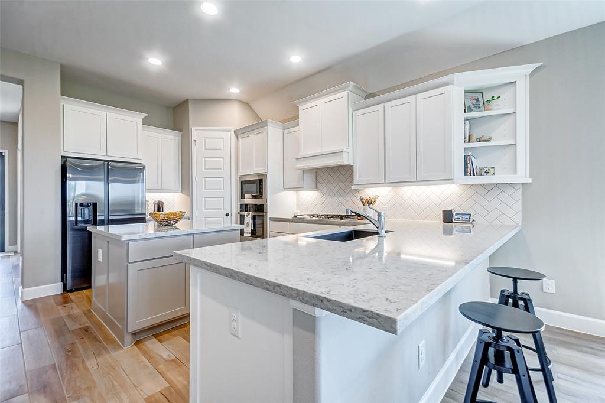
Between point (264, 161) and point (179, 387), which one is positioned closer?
point (179, 387)

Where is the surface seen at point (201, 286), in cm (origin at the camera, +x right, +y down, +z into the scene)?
(-44, 37, 119)

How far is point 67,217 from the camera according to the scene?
11.4 feet

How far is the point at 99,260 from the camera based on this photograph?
2520mm

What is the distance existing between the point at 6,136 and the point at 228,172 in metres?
4.71

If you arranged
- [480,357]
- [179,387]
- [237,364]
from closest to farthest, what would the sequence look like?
[237,364] < [480,357] < [179,387]

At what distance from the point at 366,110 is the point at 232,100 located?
2.59m

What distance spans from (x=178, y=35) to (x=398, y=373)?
142 inches

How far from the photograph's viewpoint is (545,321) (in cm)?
255

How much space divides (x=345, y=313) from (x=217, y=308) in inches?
27.4

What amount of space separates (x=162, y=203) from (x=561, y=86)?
17.4 feet

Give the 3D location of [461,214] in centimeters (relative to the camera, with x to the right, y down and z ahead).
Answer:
(167, 13, 287)

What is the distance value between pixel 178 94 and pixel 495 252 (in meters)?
5.04

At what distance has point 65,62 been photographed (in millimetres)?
3500

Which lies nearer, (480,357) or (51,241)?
(480,357)

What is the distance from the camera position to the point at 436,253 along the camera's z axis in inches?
48.6

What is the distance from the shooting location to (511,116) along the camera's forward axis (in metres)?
2.72

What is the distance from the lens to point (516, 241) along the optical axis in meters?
2.74

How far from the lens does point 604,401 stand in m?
1.56

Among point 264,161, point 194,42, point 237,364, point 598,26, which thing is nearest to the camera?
point 237,364

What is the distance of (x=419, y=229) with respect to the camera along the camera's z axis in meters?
2.30

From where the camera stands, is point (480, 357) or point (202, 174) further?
point (202, 174)

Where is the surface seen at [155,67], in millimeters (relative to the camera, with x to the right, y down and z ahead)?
(-1996, -1812, 3709)
